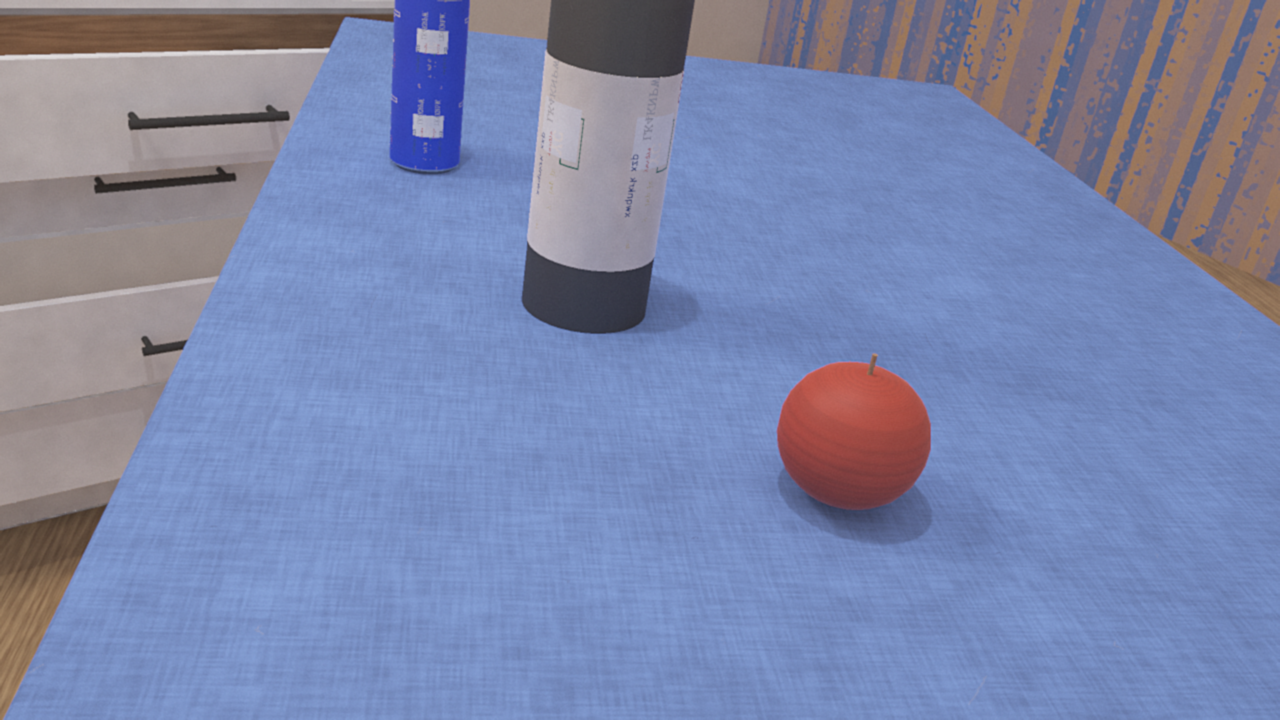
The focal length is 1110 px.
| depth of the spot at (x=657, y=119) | 59 cm |
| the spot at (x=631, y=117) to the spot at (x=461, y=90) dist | 28 cm |
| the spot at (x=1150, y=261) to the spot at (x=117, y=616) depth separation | 50 cm |
